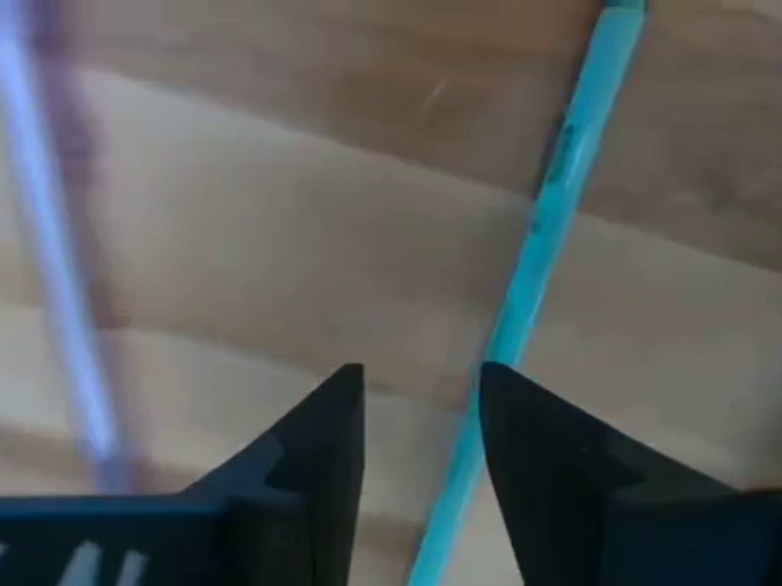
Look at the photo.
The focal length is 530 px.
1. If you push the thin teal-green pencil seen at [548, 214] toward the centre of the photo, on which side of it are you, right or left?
Right.
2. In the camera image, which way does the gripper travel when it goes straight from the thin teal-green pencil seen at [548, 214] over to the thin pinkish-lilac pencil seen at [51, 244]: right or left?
Left.
